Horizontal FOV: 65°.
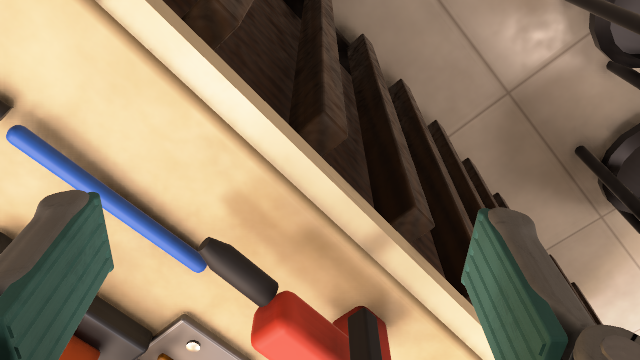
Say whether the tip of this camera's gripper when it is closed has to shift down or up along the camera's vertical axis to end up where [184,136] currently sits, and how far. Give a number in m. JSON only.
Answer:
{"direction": "up", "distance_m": 0.055}

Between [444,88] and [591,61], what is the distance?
0.420 m

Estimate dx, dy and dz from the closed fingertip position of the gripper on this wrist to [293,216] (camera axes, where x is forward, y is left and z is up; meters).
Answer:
(0.366, 0.018, -0.021)

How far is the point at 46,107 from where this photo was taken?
0.442m

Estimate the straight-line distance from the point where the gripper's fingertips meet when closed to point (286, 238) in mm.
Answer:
383

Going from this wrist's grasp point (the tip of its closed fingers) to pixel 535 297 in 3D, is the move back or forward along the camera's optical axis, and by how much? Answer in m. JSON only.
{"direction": "back", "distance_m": 0.034}

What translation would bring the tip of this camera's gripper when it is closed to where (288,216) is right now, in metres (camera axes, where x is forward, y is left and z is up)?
(0.366, 0.023, -0.021)

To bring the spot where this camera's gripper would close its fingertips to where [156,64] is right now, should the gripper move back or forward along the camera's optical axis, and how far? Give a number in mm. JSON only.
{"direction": "forward", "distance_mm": 292}

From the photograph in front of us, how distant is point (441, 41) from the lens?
4.632ft

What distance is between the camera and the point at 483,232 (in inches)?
4.91

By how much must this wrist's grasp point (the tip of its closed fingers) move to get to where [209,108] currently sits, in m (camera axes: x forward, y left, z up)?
(0.316, 0.091, 0.079)

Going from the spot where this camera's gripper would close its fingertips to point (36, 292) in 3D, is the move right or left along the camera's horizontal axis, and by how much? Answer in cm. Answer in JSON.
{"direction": "left", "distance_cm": 4.8}

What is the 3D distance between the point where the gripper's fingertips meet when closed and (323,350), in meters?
0.340

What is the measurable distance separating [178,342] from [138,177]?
0.211 m

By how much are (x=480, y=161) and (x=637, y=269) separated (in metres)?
0.783

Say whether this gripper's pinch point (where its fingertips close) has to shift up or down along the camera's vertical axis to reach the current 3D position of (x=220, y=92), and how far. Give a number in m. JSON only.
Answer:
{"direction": "up", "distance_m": 0.093}

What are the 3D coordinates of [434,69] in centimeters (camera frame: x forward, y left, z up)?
(145.2, -33.1, 31.9)

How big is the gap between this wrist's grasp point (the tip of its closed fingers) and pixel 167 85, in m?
0.336

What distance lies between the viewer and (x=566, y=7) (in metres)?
1.366

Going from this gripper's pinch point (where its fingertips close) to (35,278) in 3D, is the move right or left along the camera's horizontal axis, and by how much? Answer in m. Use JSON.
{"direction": "left", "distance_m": 0.049}
